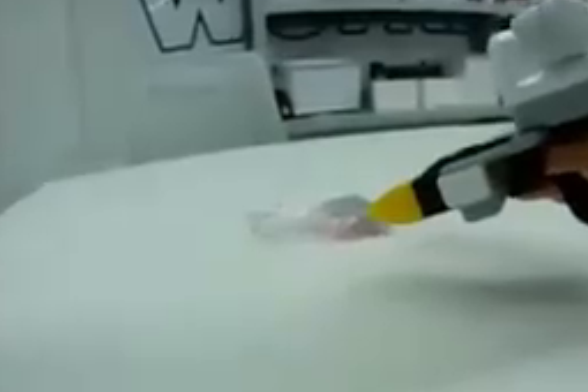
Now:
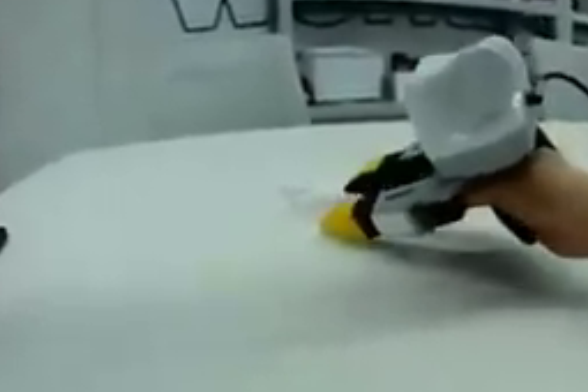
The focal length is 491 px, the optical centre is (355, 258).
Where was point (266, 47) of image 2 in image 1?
[242, 63]
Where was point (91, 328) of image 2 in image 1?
[71, 359]
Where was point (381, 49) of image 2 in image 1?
[357, 59]
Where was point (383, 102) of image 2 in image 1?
[362, 113]
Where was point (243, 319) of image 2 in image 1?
[213, 344]
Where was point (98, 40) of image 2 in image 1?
[76, 64]
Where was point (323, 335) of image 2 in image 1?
[289, 356]
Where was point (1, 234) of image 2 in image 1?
out of view
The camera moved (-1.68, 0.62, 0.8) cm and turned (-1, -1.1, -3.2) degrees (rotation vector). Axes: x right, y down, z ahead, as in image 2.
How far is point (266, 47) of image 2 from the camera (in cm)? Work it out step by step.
Same point in image 1: (242, 63)
Lens distortion: too large to triangulate
Depth by eye ≈ 131.0 cm
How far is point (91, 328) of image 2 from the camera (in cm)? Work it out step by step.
Same point in image 1: (71, 359)
Lens distortion: too large to triangulate
Depth by eye ≈ 25.0 cm
